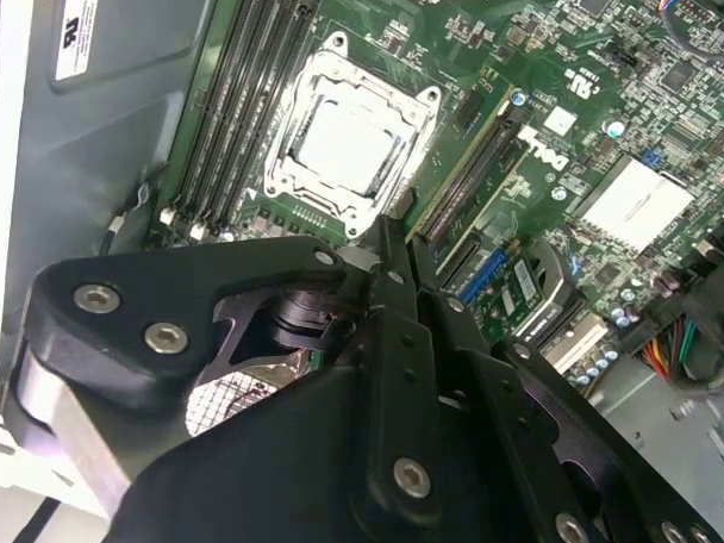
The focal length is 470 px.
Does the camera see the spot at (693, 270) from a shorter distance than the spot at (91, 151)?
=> no
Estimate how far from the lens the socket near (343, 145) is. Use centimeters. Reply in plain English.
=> Looks like 26.2 cm.
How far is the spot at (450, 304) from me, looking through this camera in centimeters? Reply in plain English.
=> I'd estimate 13.5 cm.
